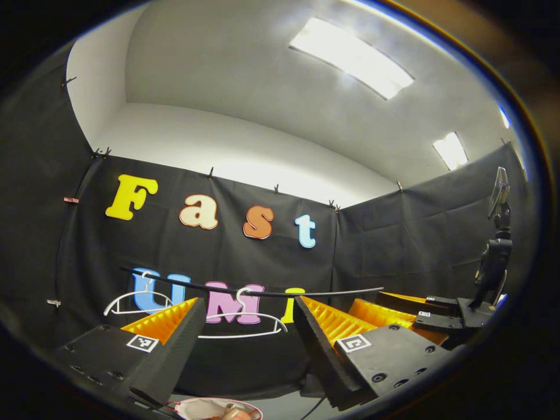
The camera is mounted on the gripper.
Which has the lower depth value, the spot at pixel (334,137) or the spot at pixel (191,151)? Reply in plain English.

The nearer one is the spot at pixel (191,151).

Distance of the spot at pixel (137,228) from the lens? Reply in plain English.

Close to 811mm.

closer to camera: the spot at pixel (161,202) or the spot at pixel (335,250)? Reply in plain English.

The spot at pixel (161,202) sits closer.

What distance is the spot at pixel (308,341) from the camera at? Reply in plain English.

Close to 96mm.

Between the spot at pixel (308,341) and the spot at pixel (334,137), how far is it? Reply in plain English.

It's about 2580mm.

Judging from the image, how far is the spot at pixel (180,205) from the spot at pixel (161,202)? Reply in plain English.

It comes to 120mm.

Can you tell how far the spot at pixel (180,205) is from the camera? Reply in plain English.

Approximately 995mm.

